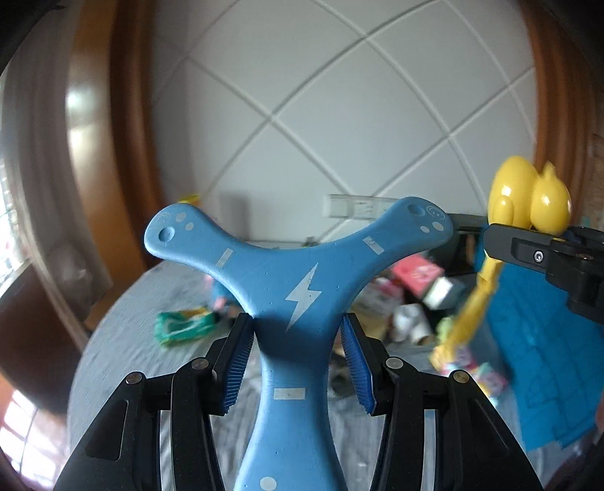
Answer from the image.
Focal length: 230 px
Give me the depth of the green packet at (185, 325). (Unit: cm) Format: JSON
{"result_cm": 47.6}

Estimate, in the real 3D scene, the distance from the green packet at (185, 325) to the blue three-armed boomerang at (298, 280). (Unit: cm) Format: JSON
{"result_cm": 46.2}

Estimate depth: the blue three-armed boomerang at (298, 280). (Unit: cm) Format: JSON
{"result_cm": 12.2}

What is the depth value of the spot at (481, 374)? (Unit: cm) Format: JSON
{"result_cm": 31.2}

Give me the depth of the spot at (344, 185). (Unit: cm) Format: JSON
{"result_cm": 73.0}

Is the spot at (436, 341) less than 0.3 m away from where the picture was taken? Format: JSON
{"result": false}

